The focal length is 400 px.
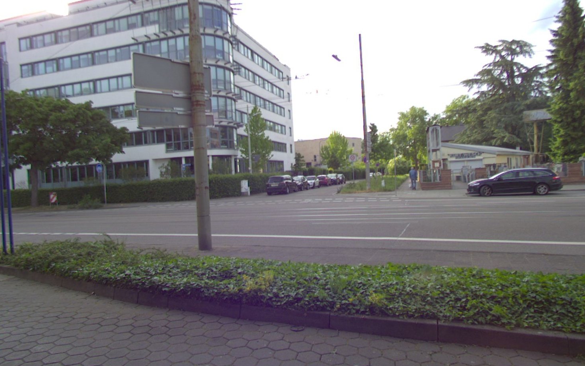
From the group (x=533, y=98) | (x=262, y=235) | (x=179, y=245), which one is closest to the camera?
(x=179, y=245)

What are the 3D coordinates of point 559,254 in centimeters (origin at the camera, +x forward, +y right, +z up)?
(732, 484, -126)

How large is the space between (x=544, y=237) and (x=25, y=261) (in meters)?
11.1

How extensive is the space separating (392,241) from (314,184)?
3436 cm

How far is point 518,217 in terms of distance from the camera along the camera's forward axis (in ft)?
41.4

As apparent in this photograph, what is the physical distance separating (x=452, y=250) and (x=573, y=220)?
5.94m

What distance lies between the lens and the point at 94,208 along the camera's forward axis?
3009 centimetres

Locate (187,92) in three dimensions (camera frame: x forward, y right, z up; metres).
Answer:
(9.37, -2.52, 2.10)

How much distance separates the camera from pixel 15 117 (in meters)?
28.7

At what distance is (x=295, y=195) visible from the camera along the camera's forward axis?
3358 cm

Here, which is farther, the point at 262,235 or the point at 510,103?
the point at 510,103

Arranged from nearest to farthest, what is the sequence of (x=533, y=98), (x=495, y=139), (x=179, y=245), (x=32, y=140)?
(x=179, y=245) → (x=32, y=140) → (x=533, y=98) → (x=495, y=139)

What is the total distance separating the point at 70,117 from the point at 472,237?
29264 millimetres

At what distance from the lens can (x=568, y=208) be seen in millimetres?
14196

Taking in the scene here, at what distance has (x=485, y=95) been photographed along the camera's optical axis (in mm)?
77207

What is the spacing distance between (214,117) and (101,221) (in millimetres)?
12577

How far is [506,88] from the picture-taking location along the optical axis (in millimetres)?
72350

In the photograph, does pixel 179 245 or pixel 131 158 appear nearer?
pixel 179 245

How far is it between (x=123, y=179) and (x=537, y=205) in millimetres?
36219

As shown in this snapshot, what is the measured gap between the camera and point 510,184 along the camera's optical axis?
22.9m

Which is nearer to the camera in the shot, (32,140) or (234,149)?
(32,140)

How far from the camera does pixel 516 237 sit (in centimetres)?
956

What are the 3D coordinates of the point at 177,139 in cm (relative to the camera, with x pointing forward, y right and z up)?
(4747, -1393, 515)
